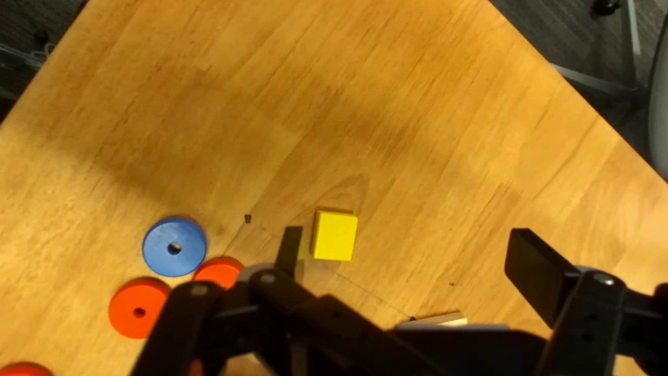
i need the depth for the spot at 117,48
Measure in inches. Close to 9 inches.
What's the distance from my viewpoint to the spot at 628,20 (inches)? 45 inches or so.
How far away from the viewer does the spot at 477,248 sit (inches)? About 12 inches from the camera.
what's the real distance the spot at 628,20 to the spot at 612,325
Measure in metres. Best guess: 1.45 metres.
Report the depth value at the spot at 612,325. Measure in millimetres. Roughly 89 millimetres from the viewpoint.
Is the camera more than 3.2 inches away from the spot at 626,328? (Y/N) Y
